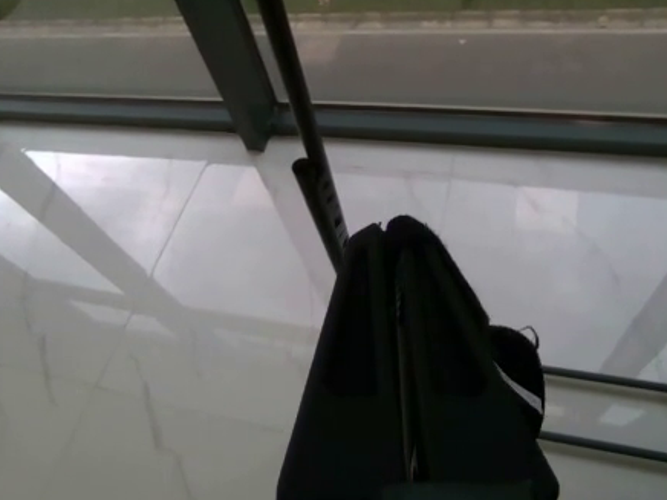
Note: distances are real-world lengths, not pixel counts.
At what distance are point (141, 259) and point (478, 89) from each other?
3.636 ft

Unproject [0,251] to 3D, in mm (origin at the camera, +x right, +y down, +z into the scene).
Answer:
(-1092, 6, 1653)

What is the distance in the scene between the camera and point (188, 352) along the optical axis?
1.34 meters

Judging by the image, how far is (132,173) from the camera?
1713 millimetres

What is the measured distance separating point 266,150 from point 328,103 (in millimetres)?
251

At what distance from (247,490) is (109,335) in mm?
599

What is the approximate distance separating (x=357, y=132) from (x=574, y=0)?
675 millimetres

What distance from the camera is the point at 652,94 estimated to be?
4.267 feet

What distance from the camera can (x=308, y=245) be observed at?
4.712 feet

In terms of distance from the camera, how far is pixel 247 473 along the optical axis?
3.775 feet

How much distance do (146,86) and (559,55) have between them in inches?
51.98

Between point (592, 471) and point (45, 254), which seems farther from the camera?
point (45, 254)

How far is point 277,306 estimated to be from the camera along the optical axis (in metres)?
1.36

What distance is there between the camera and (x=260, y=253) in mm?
1456

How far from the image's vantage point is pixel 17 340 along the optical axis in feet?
4.79

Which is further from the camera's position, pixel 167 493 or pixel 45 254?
pixel 45 254

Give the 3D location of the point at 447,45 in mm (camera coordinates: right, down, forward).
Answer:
(300, -543, 1330)

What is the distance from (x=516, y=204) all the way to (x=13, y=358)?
58.36 inches

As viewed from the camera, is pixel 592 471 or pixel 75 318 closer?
pixel 592 471

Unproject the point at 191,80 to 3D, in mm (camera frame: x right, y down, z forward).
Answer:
(-471, -562, 1671)

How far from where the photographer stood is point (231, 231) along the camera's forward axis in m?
1.51
